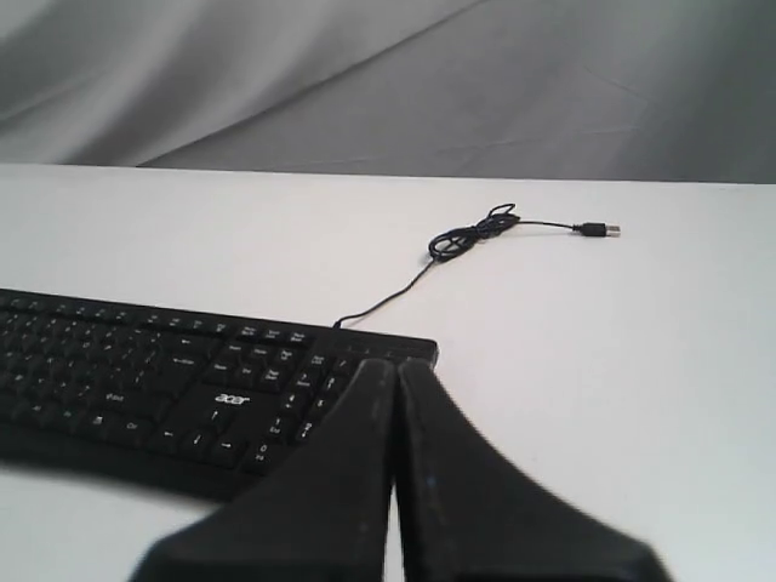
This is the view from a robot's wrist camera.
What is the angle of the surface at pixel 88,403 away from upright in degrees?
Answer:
85
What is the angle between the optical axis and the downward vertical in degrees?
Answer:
57
